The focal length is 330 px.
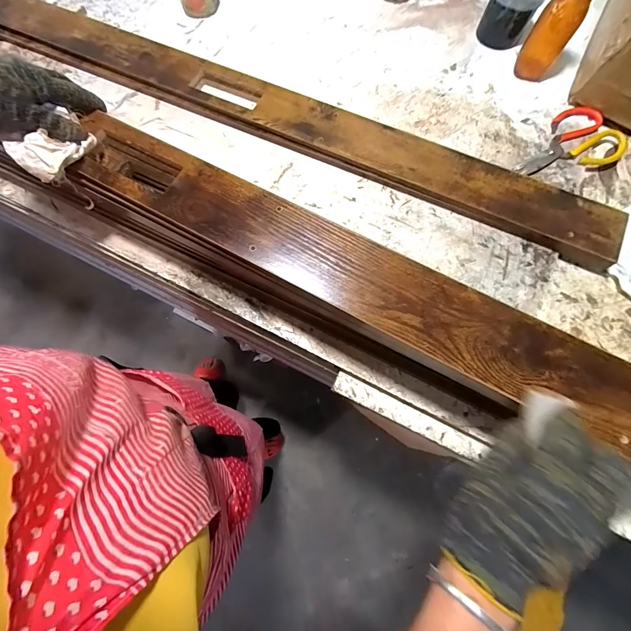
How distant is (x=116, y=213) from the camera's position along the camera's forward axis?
43.1cm

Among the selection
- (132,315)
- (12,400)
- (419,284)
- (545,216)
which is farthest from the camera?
(132,315)

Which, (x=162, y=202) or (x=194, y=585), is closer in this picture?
(x=194, y=585)

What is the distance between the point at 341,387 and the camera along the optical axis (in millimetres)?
446

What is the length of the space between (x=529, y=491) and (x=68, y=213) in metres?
0.658

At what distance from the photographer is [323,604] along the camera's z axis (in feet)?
3.659

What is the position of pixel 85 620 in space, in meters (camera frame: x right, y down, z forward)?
(-0.110, 0.145, 0.154)

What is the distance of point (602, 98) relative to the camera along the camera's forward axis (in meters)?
0.551

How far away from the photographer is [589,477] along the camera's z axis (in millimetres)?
254

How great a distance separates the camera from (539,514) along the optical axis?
0.808 feet

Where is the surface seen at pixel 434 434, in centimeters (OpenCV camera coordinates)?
(14.9, 15.0, 43.4)

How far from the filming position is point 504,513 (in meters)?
0.259

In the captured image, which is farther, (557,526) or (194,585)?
(557,526)

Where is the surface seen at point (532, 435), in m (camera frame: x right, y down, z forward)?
(0.181, 0.101, 0.296)

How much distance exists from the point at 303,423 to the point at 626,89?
1.195 metres

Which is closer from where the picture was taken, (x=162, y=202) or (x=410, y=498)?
(x=162, y=202)

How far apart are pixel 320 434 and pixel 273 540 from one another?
422mm

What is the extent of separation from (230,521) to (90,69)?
0.805 m

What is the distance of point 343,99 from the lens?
1.870 feet

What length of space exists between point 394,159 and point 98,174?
0.407 metres

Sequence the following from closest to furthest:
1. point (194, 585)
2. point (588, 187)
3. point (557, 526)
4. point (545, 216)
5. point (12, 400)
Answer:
point (12, 400)
point (194, 585)
point (557, 526)
point (545, 216)
point (588, 187)

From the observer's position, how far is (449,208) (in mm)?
512

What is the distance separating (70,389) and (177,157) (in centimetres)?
28.7
